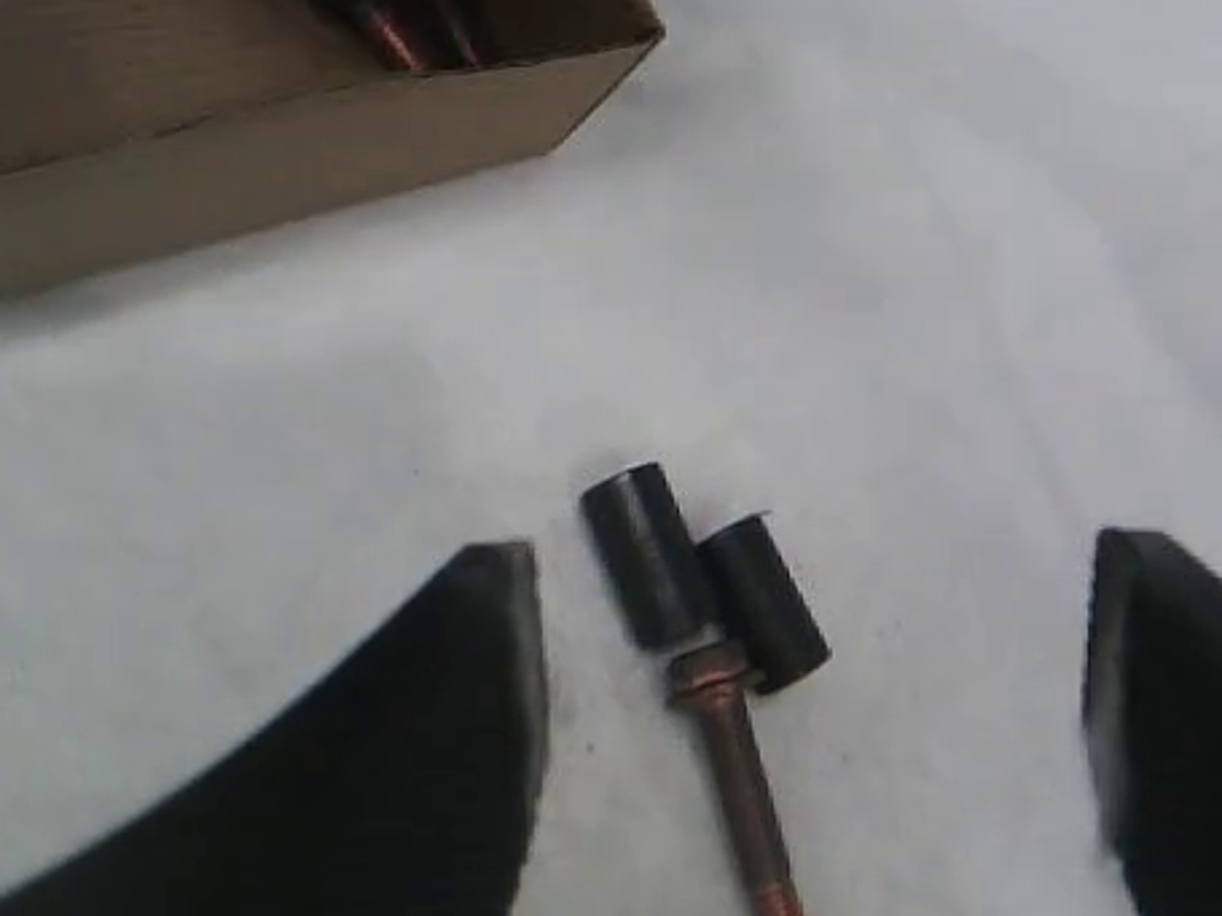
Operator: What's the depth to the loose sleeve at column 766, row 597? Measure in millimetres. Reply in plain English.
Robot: Measured from the camera, the loose sleeve at column 766, row 597 is 283mm away.
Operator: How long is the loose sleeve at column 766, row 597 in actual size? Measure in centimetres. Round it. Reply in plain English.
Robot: The object referred to as the loose sleeve at column 766, row 597 is roughly 4cm long.
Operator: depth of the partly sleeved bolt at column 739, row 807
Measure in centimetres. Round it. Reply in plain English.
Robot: The distance from the camera to the partly sleeved bolt at column 739, row 807 is 27cm.
